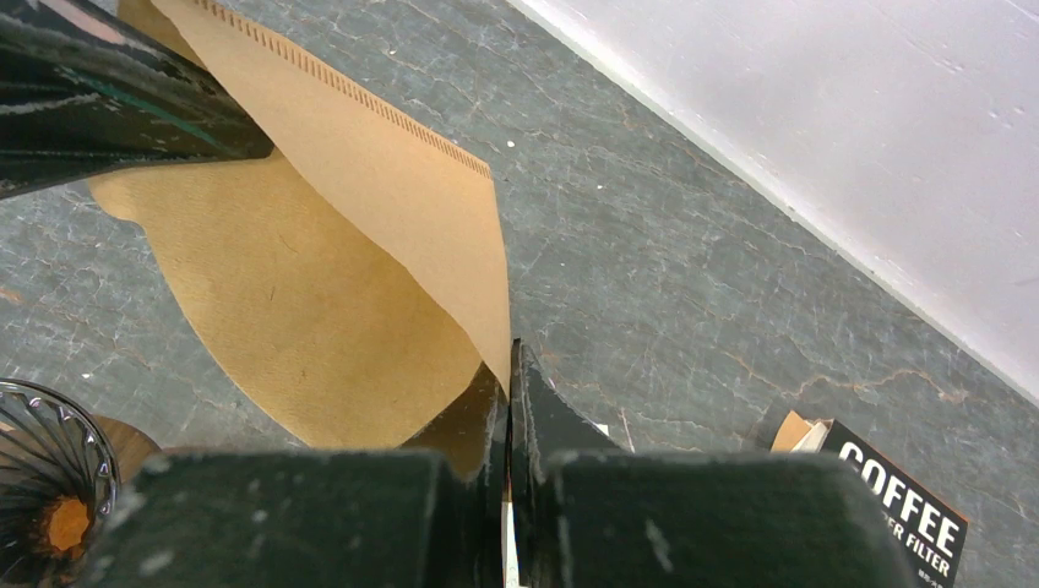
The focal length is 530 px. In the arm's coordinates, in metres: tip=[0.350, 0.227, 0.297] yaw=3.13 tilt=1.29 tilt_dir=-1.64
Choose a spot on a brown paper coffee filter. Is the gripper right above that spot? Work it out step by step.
Brown paper coffee filter: at (330, 251)
Where the gripper would land: (444, 457)
Error right in the image ≈ -0.050 m
Error up in the image ≈ 0.022 m
Image right, in the arm's axes = (cos(yaw), sin(yaw)) = (cos(3.13), sin(3.13)) = (-1.000, 0.012)
Image up, in the arm's axes = (-sin(yaw), cos(yaw)) = (-0.012, -1.000)
Move = error right × image right + error up × image up = -0.050 × (-1.000, 0.012) + 0.022 × (-0.012, -1.000) = (0.050, -0.023) m
Target = tip + move = (0.350, 0.227) + (0.050, -0.023) = (0.400, 0.204) m
Distance to move = √(0.050² + (-0.023)²) = 0.055 m
Lined up (within 0.02 m)? 0.055 ≥ 0.02, so no
